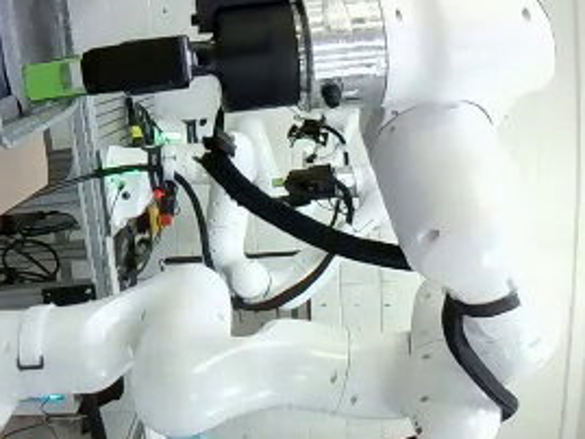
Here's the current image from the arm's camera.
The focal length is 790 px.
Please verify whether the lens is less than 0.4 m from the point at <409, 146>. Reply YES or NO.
NO
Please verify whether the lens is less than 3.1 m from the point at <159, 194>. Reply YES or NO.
YES
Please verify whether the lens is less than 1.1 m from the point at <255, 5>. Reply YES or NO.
YES
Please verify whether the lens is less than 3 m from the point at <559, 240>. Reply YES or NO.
NO
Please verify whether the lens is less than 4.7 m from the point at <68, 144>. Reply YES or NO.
YES
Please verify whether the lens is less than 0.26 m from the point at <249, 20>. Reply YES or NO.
NO
